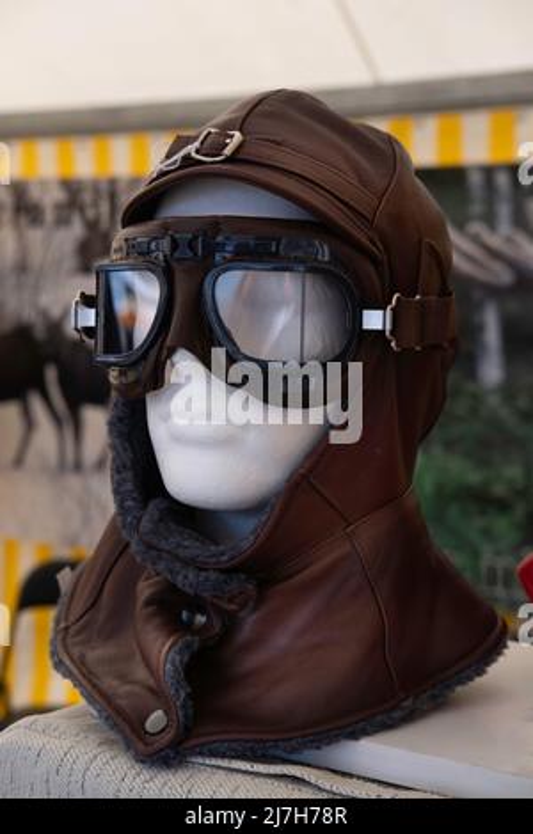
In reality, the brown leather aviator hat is two hundred thirty millimetres wide.
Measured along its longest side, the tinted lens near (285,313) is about seventy-five millimetres.
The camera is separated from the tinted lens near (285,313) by eight hundred seventy-one millimetres.
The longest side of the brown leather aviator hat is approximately three hundred fifty millimetres.
